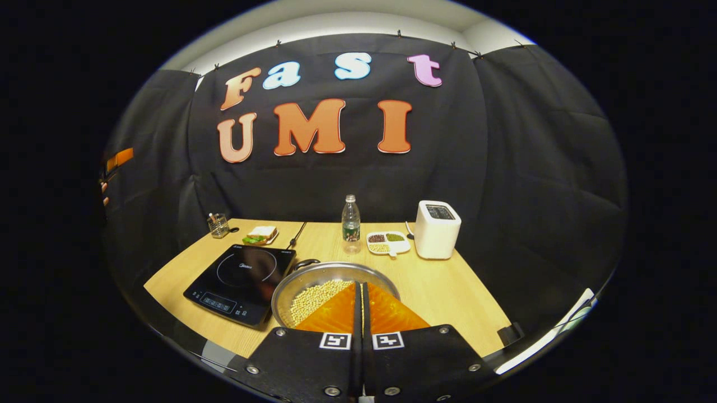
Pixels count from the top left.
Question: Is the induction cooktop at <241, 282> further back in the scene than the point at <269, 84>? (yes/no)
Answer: no

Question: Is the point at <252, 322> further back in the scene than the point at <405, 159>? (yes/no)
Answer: no

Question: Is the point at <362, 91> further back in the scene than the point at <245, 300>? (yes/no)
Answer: yes

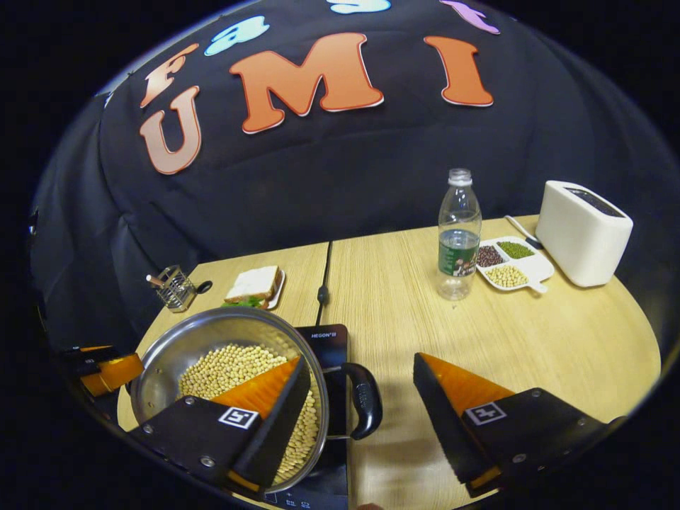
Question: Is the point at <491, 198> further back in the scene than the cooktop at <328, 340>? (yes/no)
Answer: yes

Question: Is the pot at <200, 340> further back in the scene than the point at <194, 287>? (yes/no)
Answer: no

